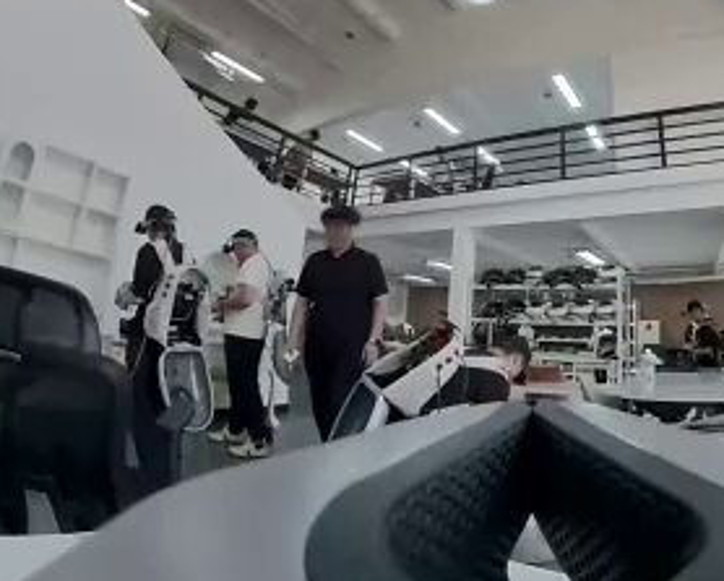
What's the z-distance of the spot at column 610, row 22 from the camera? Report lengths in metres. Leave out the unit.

3.68

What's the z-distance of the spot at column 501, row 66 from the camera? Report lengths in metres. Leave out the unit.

4.91

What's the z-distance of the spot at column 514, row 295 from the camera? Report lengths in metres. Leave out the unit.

4.56

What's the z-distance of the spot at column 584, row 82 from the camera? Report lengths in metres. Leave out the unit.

5.02

